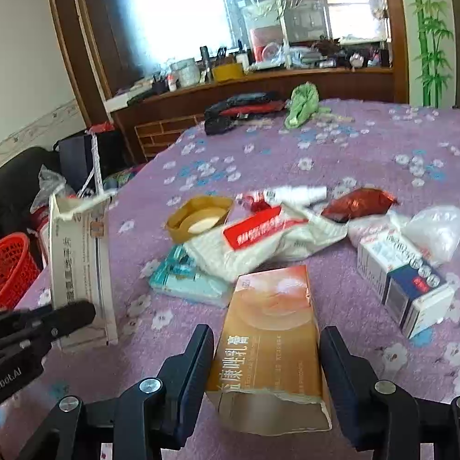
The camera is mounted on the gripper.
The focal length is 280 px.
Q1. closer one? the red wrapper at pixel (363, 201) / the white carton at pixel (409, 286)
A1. white carton

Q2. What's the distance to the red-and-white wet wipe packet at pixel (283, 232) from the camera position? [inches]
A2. 8.4

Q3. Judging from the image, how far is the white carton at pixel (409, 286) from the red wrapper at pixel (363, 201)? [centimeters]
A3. 11.6

